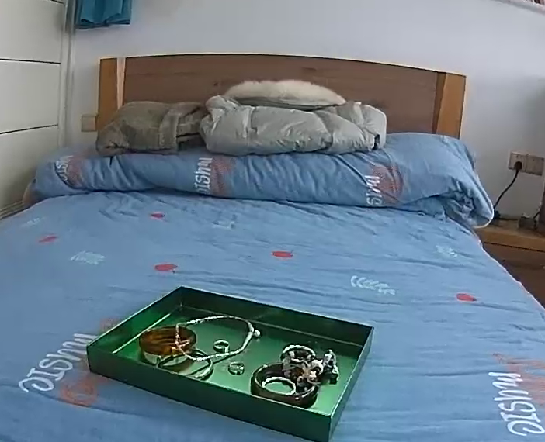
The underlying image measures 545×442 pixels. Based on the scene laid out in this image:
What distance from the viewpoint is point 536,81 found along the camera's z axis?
1.85 metres

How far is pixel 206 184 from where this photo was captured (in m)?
1.54

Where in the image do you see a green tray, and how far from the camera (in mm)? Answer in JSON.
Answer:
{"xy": [216, 401], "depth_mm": 462}

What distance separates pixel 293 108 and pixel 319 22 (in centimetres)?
54.0

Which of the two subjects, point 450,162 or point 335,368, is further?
point 450,162

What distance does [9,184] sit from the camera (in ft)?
5.82

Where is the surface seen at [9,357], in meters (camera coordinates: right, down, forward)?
(-0.352, 0.163, 0.547)

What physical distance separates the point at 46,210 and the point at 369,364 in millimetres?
1173

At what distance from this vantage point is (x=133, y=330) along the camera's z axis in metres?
0.61

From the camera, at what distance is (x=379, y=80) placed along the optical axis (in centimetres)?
189.9

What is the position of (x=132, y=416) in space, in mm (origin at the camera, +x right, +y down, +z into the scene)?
(-149, 195, 451)

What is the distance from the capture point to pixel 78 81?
211.5 cm

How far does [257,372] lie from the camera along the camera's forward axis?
1.723ft

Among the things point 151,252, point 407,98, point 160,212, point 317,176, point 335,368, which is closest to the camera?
point 335,368

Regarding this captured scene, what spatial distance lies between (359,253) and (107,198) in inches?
34.77

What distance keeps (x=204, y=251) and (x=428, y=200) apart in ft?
2.77

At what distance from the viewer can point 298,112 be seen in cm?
162.0

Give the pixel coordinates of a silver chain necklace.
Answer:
[223, 330]

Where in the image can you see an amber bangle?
[167,342]
